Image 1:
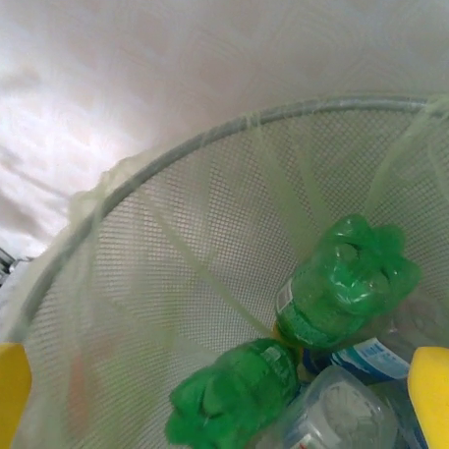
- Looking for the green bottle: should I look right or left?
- Right
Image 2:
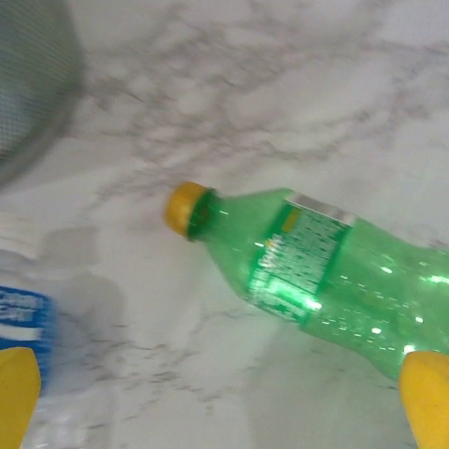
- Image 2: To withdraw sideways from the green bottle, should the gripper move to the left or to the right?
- Left
